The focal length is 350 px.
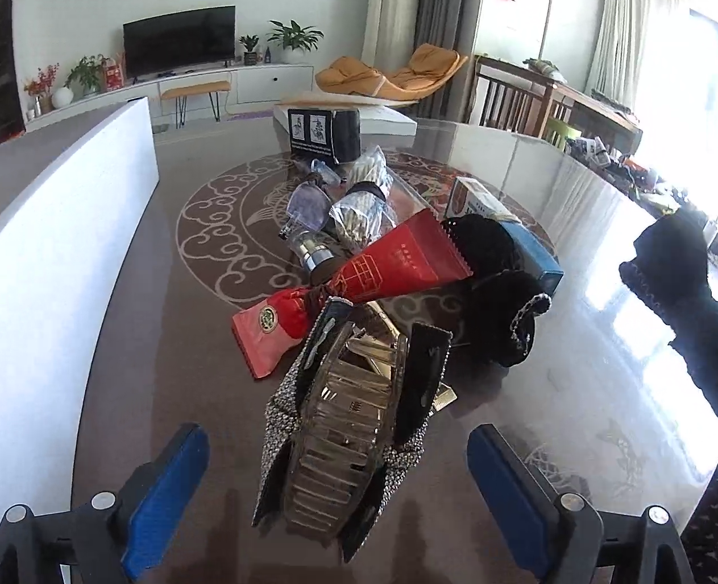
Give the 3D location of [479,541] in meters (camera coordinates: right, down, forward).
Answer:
(0.053, 0.102, 0.113)

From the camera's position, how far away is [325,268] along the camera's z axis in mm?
193

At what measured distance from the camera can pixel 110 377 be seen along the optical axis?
146 millimetres

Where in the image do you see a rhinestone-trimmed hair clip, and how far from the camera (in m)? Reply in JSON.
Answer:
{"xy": [344, 439], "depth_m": 0.097}

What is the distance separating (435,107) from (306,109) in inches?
100.33

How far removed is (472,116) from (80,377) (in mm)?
2730

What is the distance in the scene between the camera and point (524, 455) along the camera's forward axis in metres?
0.146

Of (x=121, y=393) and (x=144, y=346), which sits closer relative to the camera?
(x=121, y=393)

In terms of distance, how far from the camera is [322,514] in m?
0.096

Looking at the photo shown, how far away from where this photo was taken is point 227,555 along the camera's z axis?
0.319 feet

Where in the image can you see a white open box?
(31, 308)

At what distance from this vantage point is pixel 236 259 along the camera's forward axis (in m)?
0.228

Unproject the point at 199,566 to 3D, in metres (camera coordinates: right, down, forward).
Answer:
(-0.059, 0.102, 0.091)

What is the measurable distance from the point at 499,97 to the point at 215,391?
2.604 m

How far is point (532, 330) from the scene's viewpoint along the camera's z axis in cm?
16.4

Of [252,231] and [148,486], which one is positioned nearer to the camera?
[148,486]

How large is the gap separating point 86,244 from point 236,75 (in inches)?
108.54

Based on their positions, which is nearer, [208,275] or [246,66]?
[208,275]

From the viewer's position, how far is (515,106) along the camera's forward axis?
6.507 ft
